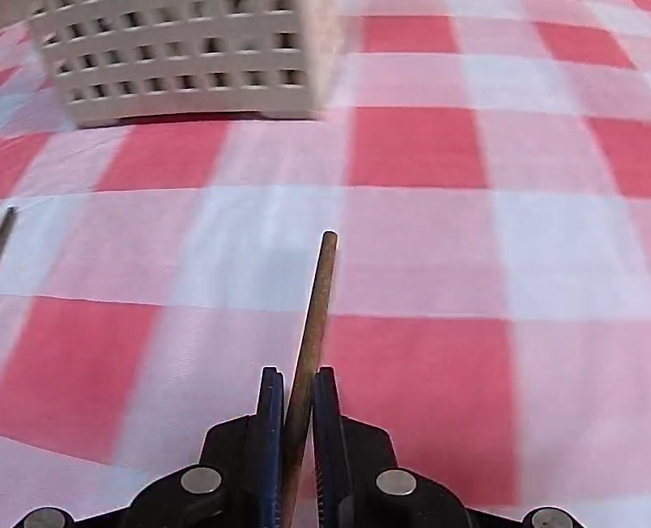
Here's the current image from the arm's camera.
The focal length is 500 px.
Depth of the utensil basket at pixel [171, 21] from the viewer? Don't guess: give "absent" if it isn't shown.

Roughly 7 inches.

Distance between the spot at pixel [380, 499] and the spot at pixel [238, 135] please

Roughly 7 inches.

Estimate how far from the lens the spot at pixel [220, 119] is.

Roughly 9 inches.

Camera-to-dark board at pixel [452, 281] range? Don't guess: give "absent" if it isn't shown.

absent

